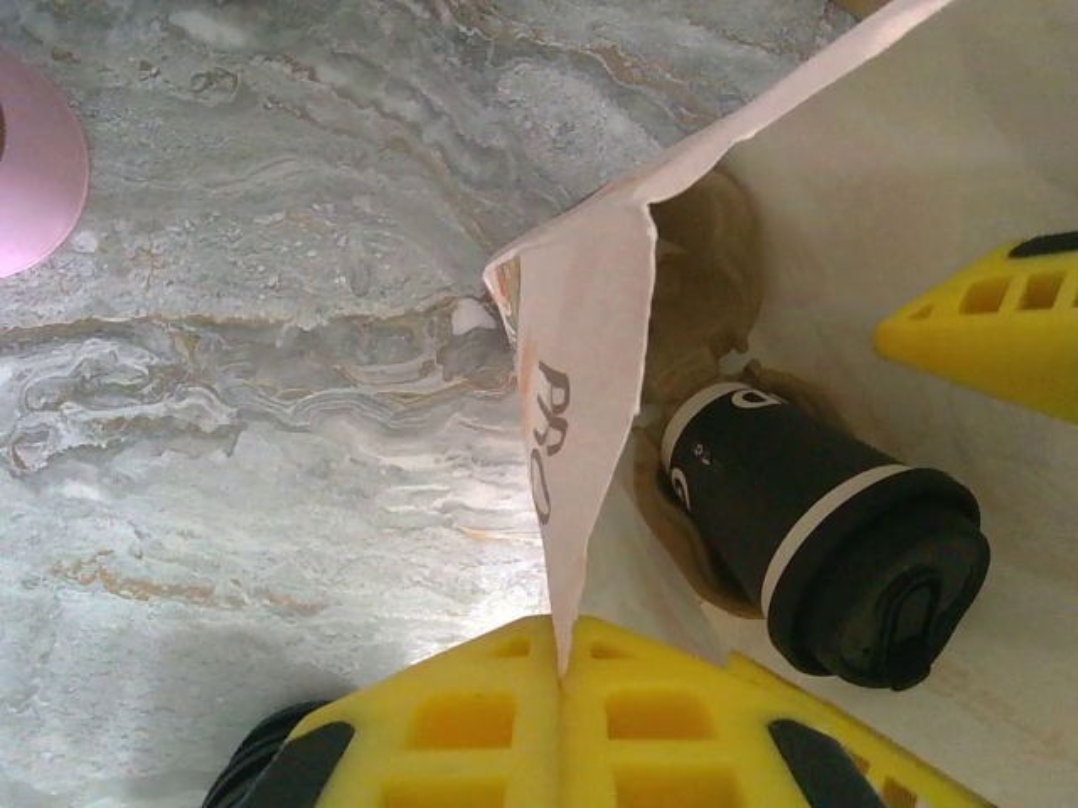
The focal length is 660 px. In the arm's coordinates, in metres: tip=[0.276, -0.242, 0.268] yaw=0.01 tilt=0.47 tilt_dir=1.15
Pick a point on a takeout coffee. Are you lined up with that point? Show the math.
Takeout coffee: pixel (826, 539)
Going straight down, the gripper lands at: (455, 464)
Offset right in the image: about 0.080 m
Offset up in the image: about 0.000 m
Image right, in the arm's axes = (cos(yaw), sin(yaw)) = (cos(0.01), sin(0.01)) = (1.000, 0.010)
Image up, in the arm's axes = (-sin(yaw), cos(yaw)) = (-0.010, 1.000)
Move = offset right * image right + offset up * image up = 0.080 * (1.000, 0.010) + 0.000 * (-0.010, 1.000) = (0.080, 0.001) m
New position = tip + move = (0.276, -0.242) + (0.080, 0.001) = (0.356, -0.241) m
Length of the move = sqrt(0.080^2 + 0.001^2) = 0.080 m
Lined up (within 0.02 m)? 0.080 >= 0.02, so no
